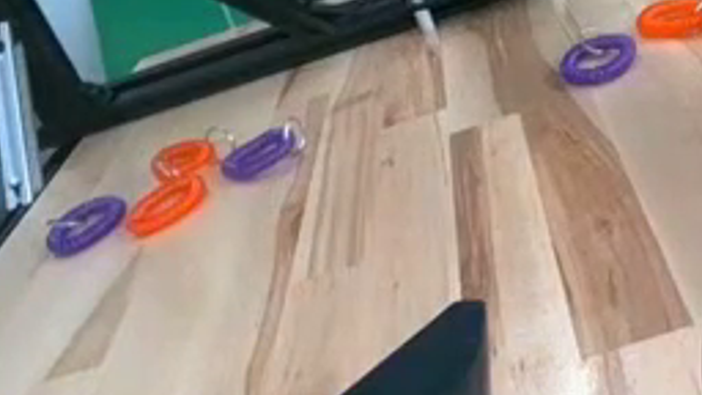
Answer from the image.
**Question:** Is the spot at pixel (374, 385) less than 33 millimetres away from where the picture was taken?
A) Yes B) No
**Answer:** B)

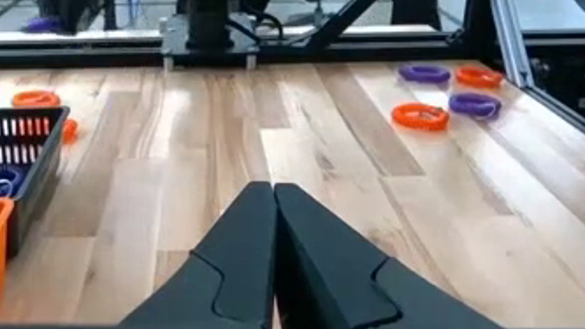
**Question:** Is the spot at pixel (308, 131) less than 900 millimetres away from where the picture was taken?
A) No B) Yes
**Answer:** B)

